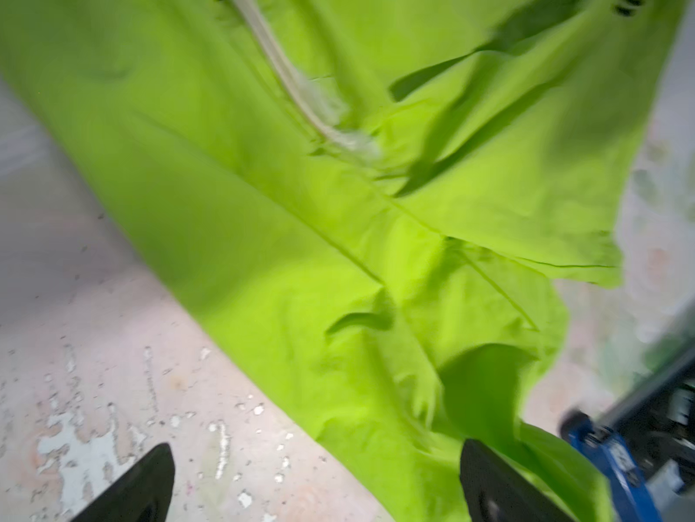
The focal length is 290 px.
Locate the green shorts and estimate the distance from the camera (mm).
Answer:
[271, 226], 194 mm

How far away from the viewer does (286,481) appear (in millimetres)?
215

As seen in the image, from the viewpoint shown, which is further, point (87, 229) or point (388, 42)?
point (388, 42)

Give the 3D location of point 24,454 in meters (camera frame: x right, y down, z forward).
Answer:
(-0.204, 0.113, 0.154)

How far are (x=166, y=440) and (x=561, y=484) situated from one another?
25.2cm

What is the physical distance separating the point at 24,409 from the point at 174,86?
210 millimetres

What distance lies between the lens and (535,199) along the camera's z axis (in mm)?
275

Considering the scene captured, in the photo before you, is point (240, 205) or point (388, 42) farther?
point (388, 42)

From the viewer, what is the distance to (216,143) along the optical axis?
0.19 m

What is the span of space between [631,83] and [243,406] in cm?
45.9

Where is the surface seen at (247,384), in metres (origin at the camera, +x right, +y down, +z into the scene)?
(-0.076, 0.087, 0.208)

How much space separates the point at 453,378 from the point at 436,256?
0.10m

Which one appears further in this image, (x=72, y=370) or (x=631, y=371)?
(x=631, y=371)

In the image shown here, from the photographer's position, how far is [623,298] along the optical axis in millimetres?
358

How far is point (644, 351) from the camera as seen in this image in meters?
0.37

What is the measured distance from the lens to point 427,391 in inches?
8.00

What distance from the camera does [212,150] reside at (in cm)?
18.9

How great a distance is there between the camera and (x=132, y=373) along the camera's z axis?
0.587 feet
